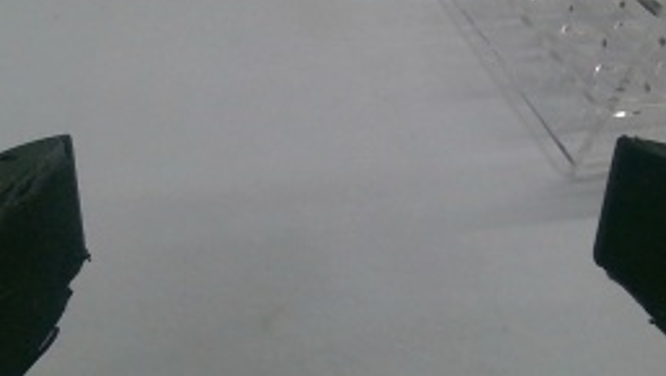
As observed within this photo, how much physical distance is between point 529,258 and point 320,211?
0.070 metres

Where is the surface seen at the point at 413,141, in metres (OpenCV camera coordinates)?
(0.030, -0.018, 0.220)

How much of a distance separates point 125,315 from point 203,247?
31 mm

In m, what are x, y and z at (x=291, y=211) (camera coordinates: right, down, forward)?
(-0.015, 0.008, 0.192)

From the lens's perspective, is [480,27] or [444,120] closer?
[444,120]

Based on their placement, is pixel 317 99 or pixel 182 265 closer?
pixel 182 265

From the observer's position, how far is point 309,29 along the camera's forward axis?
10.33 inches

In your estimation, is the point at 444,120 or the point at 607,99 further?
the point at 444,120

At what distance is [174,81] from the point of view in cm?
22.8

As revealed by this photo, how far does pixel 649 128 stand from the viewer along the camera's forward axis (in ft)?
0.733

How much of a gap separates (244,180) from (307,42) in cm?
8.8

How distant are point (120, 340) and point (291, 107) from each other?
4.38 inches

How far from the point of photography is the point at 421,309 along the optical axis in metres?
0.175

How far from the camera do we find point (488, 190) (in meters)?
0.208

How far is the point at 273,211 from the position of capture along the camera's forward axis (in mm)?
191

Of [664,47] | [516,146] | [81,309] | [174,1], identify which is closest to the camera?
[81,309]

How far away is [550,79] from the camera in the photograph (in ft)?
0.822

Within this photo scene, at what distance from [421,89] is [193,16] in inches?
4.43

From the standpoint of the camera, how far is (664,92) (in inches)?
7.84

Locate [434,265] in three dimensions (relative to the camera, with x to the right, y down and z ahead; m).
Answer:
(0.032, 0.024, 0.185)

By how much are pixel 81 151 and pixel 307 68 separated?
0.100m

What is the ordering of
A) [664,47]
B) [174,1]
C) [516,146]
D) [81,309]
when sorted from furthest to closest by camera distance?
[174,1] → [516,146] → [664,47] → [81,309]

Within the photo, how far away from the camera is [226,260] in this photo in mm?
177
